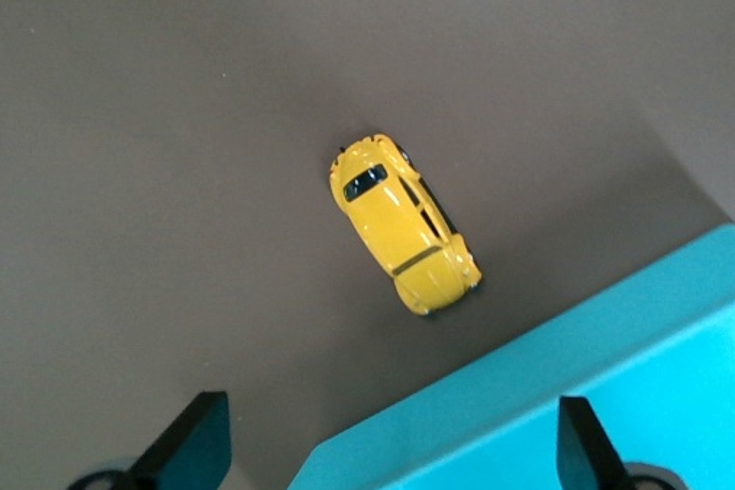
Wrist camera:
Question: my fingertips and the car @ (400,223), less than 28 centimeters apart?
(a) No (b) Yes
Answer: (b) Yes

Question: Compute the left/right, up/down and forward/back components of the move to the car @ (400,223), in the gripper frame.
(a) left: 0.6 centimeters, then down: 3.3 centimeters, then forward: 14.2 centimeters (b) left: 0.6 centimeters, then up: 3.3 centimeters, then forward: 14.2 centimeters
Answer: (b) left: 0.6 centimeters, then up: 3.3 centimeters, then forward: 14.2 centimeters

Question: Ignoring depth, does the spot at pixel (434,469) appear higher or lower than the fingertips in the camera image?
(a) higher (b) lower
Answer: (b) lower

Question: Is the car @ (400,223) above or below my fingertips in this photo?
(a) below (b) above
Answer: (b) above

